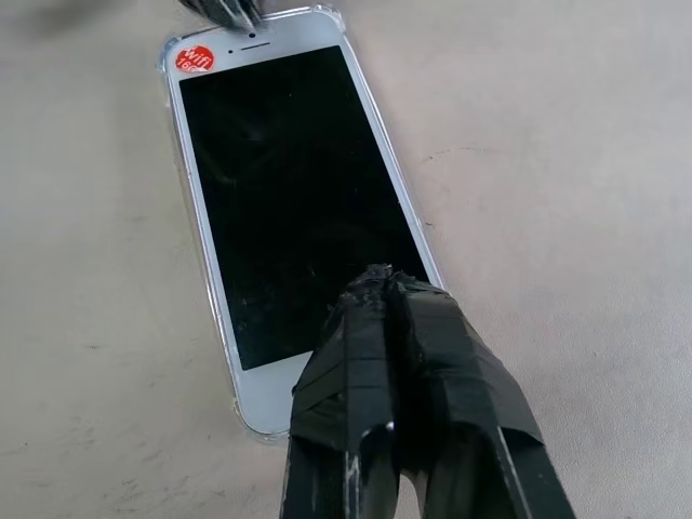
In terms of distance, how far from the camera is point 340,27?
14.7 cm

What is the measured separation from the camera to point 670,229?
5.12 inches

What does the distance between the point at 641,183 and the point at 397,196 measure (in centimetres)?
7.9

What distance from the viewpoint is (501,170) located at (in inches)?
5.30

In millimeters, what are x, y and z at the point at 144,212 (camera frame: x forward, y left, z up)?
(130, 60, 14)

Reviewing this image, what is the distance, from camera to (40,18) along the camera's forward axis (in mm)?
151

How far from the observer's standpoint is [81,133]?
0.453 feet

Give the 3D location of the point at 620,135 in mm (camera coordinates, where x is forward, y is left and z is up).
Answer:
(138, -91, 40)

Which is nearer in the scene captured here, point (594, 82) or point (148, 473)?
point (148, 473)

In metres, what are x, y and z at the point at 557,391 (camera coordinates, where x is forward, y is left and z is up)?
(0.116, -0.059, -0.036)

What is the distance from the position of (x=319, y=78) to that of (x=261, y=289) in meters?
0.073

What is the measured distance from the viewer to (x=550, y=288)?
124 millimetres

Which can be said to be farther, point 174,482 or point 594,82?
point 594,82

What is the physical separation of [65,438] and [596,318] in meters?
0.150

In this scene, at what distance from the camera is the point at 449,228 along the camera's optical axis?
0.129m

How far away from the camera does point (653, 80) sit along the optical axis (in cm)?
14.4

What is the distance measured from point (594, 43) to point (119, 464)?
7.79 inches

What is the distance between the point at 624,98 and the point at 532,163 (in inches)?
1.65

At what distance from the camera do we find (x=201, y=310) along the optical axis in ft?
0.397
